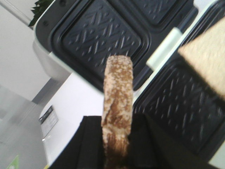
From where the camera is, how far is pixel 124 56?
12.0 centimetres

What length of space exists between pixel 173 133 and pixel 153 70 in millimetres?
117

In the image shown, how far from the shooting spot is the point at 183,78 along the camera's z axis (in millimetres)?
254

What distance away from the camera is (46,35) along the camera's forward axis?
238 millimetres

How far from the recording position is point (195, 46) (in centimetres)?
25.0

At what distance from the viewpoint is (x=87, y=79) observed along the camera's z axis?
0.884 feet

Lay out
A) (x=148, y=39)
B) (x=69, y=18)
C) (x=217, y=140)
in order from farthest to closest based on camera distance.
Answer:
(x=148, y=39) → (x=69, y=18) → (x=217, y=140)

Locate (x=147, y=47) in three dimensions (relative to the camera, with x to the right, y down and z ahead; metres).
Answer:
(0.061, -0.056, 0.293)

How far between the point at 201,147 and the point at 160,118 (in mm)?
66

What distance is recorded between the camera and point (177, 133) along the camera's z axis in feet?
0.694

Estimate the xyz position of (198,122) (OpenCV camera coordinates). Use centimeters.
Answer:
(10.1, 4.9, 20.3)

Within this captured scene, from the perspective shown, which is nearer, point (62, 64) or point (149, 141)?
point (149, 141)

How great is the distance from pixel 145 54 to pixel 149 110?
0.095m

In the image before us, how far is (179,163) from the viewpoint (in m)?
0.072

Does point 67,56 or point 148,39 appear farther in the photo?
point 148,39

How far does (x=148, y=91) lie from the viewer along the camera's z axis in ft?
0.927
